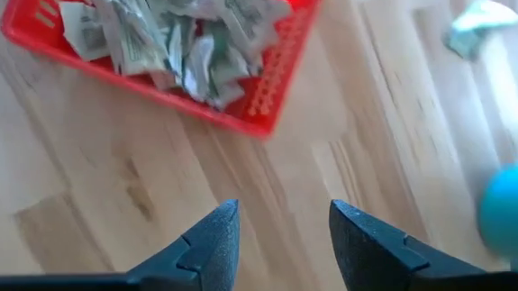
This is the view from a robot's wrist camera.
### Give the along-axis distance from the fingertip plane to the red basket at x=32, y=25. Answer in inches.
Approx. 3.2 in

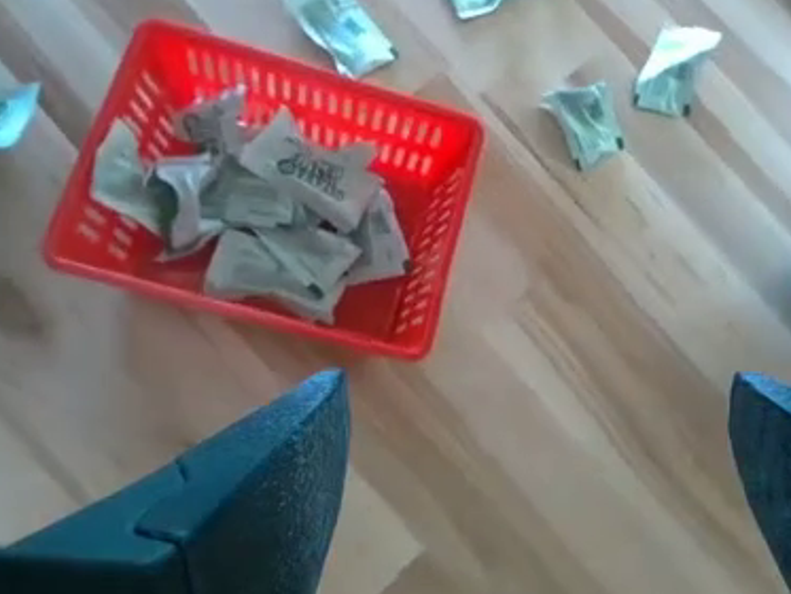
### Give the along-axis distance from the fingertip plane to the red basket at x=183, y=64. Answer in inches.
Approx. 8.8 in

